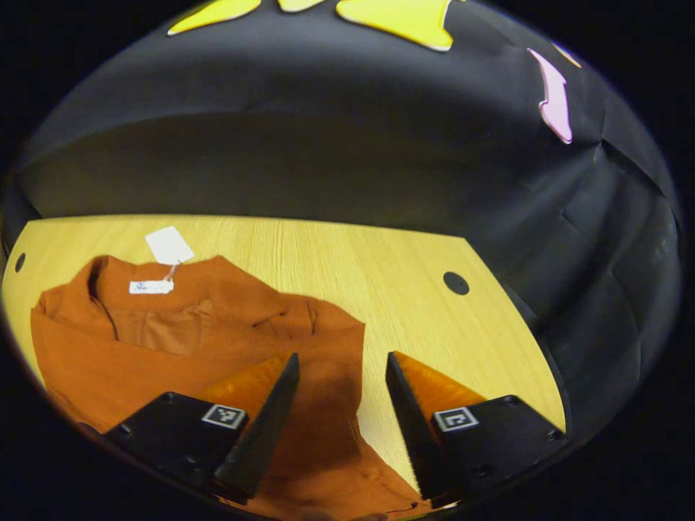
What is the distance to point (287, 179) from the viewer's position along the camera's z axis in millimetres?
286

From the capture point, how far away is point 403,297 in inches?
12.32

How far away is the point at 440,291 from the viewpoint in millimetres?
335

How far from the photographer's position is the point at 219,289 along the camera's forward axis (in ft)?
0.808

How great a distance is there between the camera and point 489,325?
11.70 inches

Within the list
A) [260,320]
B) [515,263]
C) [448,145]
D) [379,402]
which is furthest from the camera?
[515,263]

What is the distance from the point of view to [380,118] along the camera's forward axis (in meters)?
0.228

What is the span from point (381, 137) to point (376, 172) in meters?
0.062

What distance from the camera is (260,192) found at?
0.296m

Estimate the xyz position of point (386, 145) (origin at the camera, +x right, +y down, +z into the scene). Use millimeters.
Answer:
(50, -170, 266)

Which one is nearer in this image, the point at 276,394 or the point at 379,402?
the point at 276,394

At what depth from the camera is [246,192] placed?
290 millimetres

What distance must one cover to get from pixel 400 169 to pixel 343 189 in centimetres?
9.0

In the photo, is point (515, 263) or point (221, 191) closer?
point (221, 191)

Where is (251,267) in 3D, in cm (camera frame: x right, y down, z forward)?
(-13.0, 1.0, 29.4)

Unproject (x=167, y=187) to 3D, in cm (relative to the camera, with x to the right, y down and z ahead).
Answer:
(-25.0, -11.7, 23.5)

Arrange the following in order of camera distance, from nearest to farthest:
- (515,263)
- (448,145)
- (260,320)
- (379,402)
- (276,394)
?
1. (276,394)
2. (379,402)
3. (260,320)
4. (448,145)
5. (515,263)

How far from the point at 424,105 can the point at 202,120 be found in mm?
263

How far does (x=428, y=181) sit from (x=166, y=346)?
431 mm

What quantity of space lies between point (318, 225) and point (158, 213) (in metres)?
0.275

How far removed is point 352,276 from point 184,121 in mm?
325

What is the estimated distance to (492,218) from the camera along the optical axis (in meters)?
0.446

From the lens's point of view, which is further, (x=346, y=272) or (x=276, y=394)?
(x=346, y=272)
